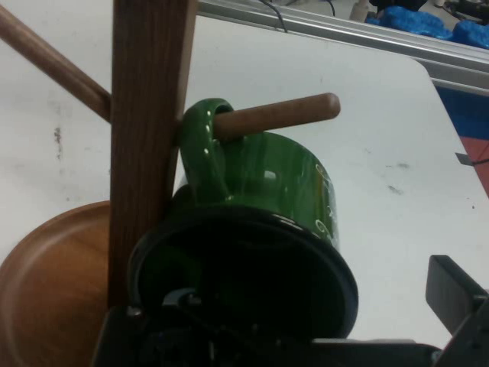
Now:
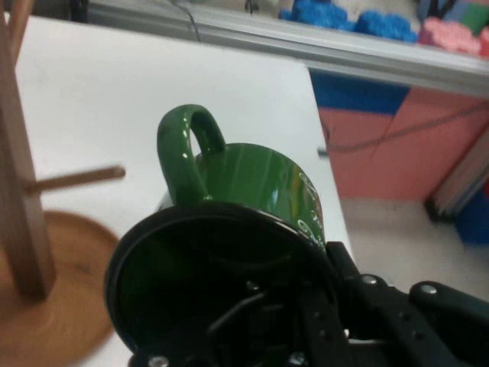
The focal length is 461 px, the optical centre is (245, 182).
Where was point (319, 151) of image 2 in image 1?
[458, 155]
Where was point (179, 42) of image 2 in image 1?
[275, 31]
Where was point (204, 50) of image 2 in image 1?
[304, 40]
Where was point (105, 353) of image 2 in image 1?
out of view
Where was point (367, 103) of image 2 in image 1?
[462, 123]
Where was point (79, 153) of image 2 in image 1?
hidden
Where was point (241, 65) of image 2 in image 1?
[348, 57]
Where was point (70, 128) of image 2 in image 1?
hidden
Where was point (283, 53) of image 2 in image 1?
hidden
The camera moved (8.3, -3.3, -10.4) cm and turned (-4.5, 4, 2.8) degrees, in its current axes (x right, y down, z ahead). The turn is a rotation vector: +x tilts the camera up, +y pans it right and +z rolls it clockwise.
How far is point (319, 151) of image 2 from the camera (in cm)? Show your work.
In image 1: (458, 155)
Lens distortion: small
With the camera's turn undone = (458, 155) rotated by (4.5, -4, -2.8) degrees = (419, 110)
Disparity in x = 419 - 319 = 100 px
Pixels from centre = 419 - 245 = 174 px
Depth = (focal length × move right - pixels from centre × move ahead) / disparity = (461 × 8.3 - 174 × (-10.4)) / 100 = (3826.3 - (-1809.6)) / 100 = 5635.9 / 100 = 56.4 cm
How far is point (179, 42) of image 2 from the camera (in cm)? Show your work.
In image 1: (275, 31)
Lens distortion: small
With the camera's turn undone = (275, 31) rotated by (4.5, -4, -2.8) degrees = (235, -11)
Disparity in x = 235 - 179 = 56 px
Pixels from centre = 235 - 245 = -10 px
Depth = (focal length × move right - pixels from centre × move ahead) / disparity = (461 × 8.3 - (-10) × (-10.4)) / 56 = (3826.3 - 104) / 56 = 3722.3 / 56 = 66.5 cm
